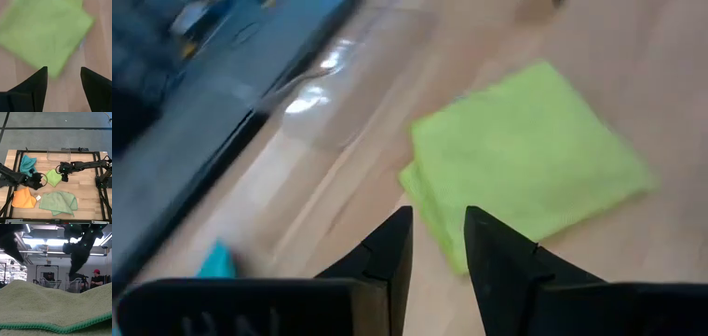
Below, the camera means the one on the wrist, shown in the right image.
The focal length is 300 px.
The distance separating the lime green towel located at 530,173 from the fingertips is one hundred seventy-five millimetres.
